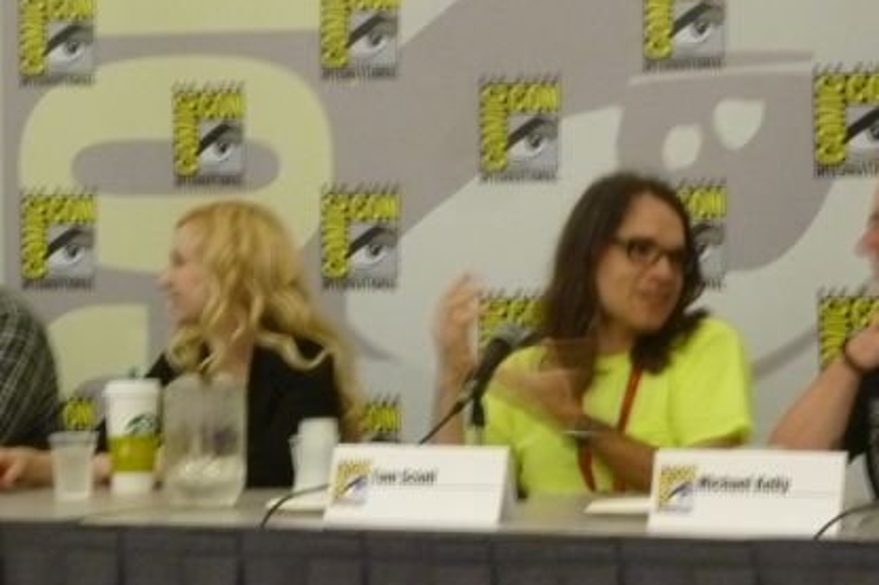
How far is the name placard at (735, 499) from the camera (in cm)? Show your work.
Opposite edges: (649, 489), (846, 495)
True size across the view ≈ 26.8 cm
Size in pixels = √((846 - 649)² + (495 - 489)²) = 197 px
Focal length ≈ 4190 px
Depth = focal length × true size / size in pixels = 4190 × 26.8 / 197 = 570.0 cm
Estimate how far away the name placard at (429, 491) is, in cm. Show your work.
Opposite edges: (328, 484), (513, 489)
True size across the view ≈ 26.4 cm
Size in pixels = √((513 - 328)² + (489 - 484)²) = 185 px
Depth = focal length × true size / size in pixels = 4190 × 26.4 / 185 = 597.9 cm
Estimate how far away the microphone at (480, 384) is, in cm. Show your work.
Opposite edges: (508, 326), (428, 443)
True size across the view ≈ 21.3 cm
Size in pixels = √((508 - 428)² + (443 - 326)²) = 142 px
Depth = focal length × true size / size in pixels = 4190 × 21.3 / 142 = 628.5 cm
